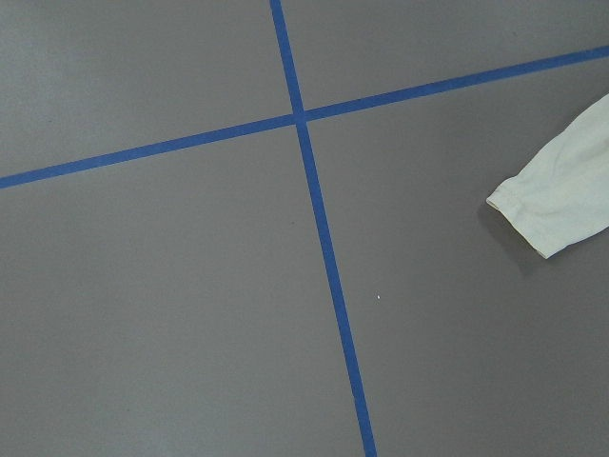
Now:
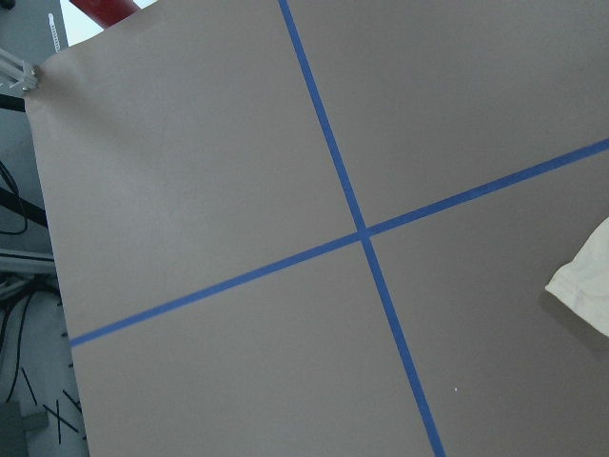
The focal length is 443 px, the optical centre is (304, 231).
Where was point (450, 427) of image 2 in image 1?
[367, 339]
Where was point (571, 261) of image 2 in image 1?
[517, 174]
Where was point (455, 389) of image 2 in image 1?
[378, 299]
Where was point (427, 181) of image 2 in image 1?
[381, 66]
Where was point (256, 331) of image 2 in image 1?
[153, 217]
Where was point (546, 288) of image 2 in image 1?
[488, 199]
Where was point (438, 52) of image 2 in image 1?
out of view
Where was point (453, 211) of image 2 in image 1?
[404, 105]
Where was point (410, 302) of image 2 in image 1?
[343, 201]
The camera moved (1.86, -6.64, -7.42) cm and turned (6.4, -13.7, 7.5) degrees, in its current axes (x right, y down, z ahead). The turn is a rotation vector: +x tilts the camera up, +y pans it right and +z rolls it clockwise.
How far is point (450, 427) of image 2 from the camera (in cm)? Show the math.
Match in image 1: (367, 339)
Lens distortion: small
Corrected for the turn = (367, 339) rotated by (-6.4, 13.7, -7.5) degrees = (504, 385)
Shift in x = 504 - 450 = 54 px
Pixels from centre = 504 - 304 = 200 px
Depth = (focal length * move right - pixels from centre * move ahead) / shift = (443 * 1.86 - 200 * (-7.42)) / 54 = (823.98 - (-1484)) / 54 = 2307.98 / 54 = 42.7 cm
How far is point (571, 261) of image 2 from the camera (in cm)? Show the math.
Match in image 1: (517, 174)
Lens distortion: small
Corrected for the turn = (517, 174) rotated by (-6.4, 13.7, -7.5) degrees = (655, 180)
Shift in x = 655 - 571 = 84 px
Pixels from centre = 655 - 304 = 351 px
Depth = (focal length * move right - pixels from centre * move ahead) / shift = (443 * 1.86 - 351 * (-7.42)) / 84 = (823.98 - (-2604.42)) / 84 = 3428.4 / 84 = 40.8 cm
